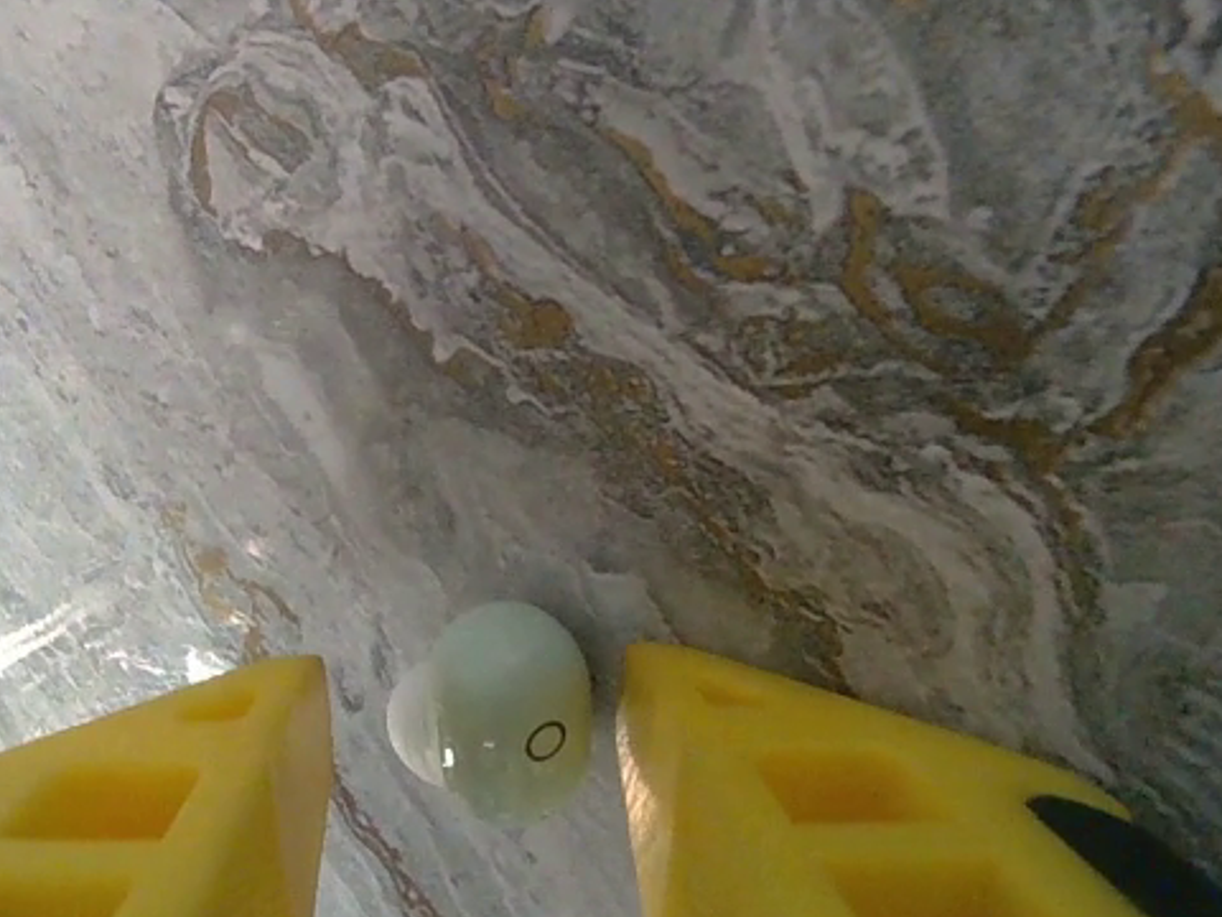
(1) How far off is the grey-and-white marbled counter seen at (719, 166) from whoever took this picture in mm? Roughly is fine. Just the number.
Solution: 73
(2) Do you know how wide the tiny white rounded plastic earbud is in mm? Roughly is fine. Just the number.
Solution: 18
